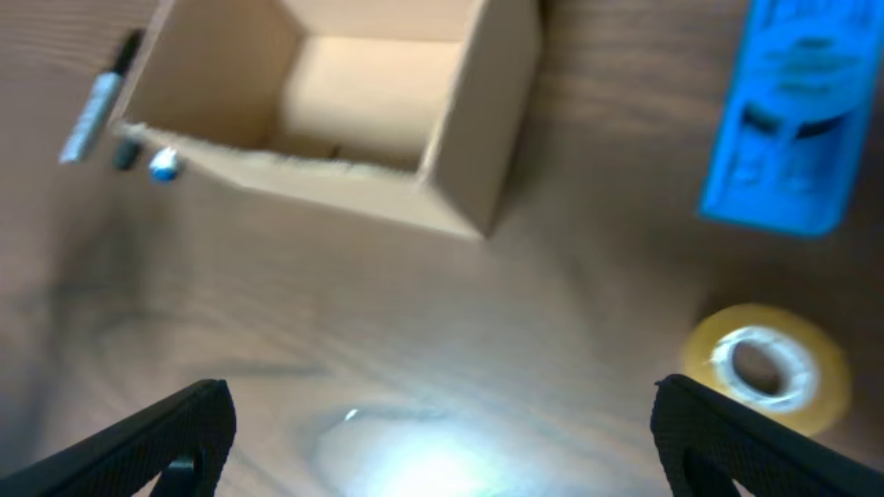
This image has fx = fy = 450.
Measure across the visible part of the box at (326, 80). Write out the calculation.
Real size ≈ 21.3 cm
Edge pixels: (145, 41), (519, 122)
Size in the image = √((519 − 145)² + (122 − 41)²) = 383 px
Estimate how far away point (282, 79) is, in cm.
33.7
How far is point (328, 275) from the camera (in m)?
0.292
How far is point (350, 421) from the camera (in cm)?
26.4
